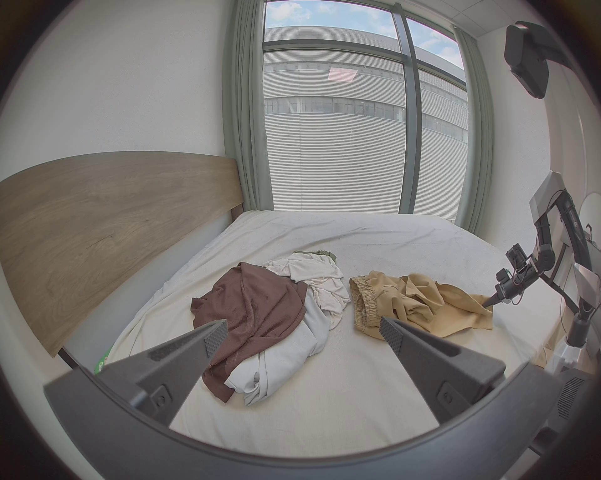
[INFO] distance camera to the spot at (343, 112): 1190 mm
[INFO] the spot at (275, 209) distance to camera: 1517 mm
[INFO] viewer distance to the spot at (390, 107): 1142 mm
[INFO] more distant: the spot at (406, 233) or the spot at (310, 121): the spot at (310, 121)
[INFO] nearer of the spot at (355, 197) and the spot at (233, 98): the spot at (233, 98)
